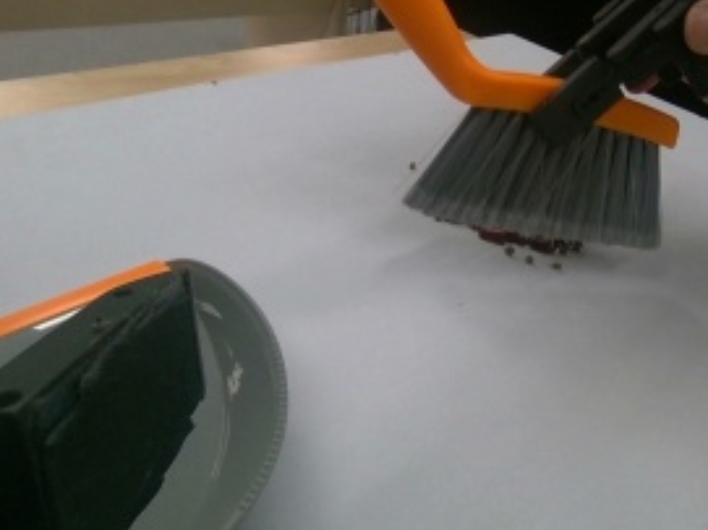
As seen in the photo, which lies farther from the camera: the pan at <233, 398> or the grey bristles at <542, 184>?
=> The grey bristles is further.
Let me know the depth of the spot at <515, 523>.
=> Close to 19.0 centimeters.
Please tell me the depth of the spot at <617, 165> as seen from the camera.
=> That's 27.4 centimeters.
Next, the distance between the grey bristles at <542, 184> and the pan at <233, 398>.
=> About 17.4 centimeters.
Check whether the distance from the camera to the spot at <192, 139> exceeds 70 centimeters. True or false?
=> False.
